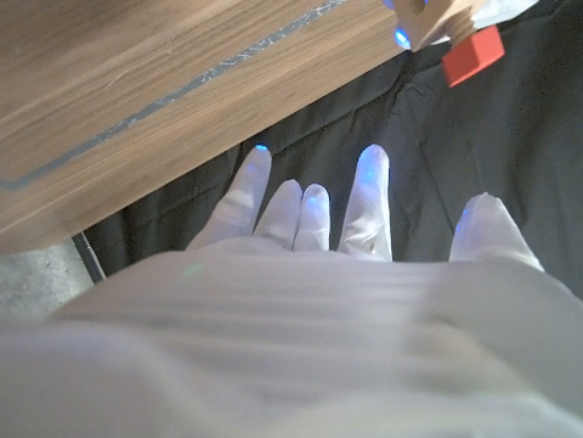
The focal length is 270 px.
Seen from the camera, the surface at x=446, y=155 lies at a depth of 22 inches.
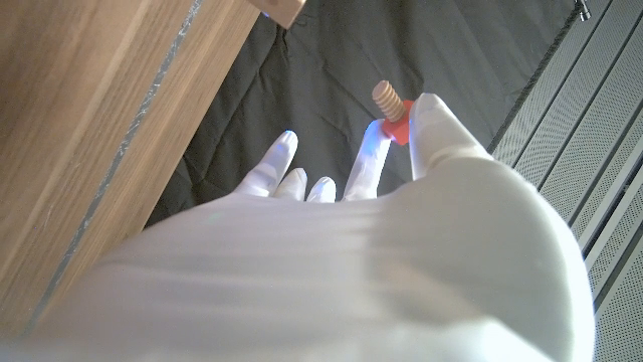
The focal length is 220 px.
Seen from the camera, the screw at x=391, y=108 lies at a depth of 5 inches.
